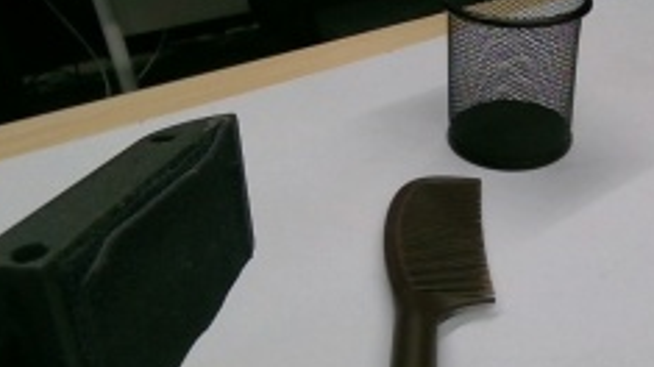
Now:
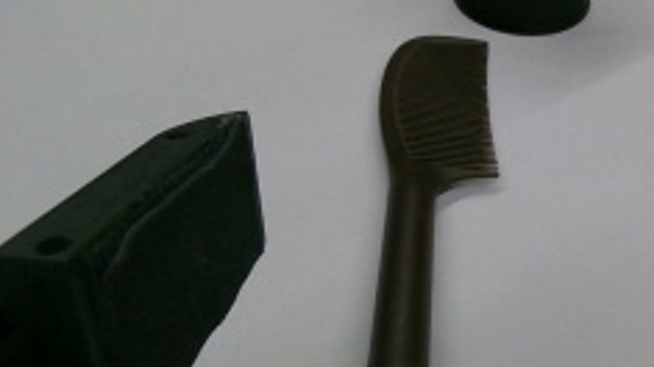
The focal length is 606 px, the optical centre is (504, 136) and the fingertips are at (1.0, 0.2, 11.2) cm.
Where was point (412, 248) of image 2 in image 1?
out of view
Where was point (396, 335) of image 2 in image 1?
out of view
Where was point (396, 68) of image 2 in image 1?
[398, 208]
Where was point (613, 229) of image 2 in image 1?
[607, 344]
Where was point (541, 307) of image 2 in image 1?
out of view
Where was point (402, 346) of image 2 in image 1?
out of view
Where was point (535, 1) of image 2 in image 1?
[521, 139]
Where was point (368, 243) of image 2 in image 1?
out of view
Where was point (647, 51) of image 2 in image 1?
[628, 177]
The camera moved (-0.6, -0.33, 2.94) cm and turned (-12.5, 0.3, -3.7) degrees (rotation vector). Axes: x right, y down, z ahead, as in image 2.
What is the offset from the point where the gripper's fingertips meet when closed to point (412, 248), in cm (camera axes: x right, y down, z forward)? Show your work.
In image 1: out of view, so can't triangulate
Estimated depth ≈ 21.2 cm
Right of the camera = (x - centre x) · depth / focal length = (412 - 504) · 21.2 / 606 = -3.2 cm
Down from the camera = (y - centre y) · depth / focal length = (248 - 136) · 21.2 / 606 = 3.9 cm
From the fingertips = (right, down, depth) - fingertips = (-3.2, 3.9, 21.2) - (1.0, 0.2, 11.2) = (-4.2, 3.7, 10.0) cm
Between the fingers? no
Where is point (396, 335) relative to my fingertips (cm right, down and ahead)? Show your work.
In image 1: out of view, so can't triangulate
Estimated depth ≈ 18.5 cm
Right of the camera = (x - centre x) · depth / focal length = (396 - 504) · 18.5 / 606 = -3.3 cm
Down from the camera = (y - centre y) · depth / focal length = (335 - 136) · 18.5 / 606 = 6.1 cm
From the fingertips = (right, down, depth) - fingertips = (-3.3, 6.1, 18.5) - (1.0, 0.2, 11.2) = (-4.3, 5.9, 7.3) cm
Between the fingers? no
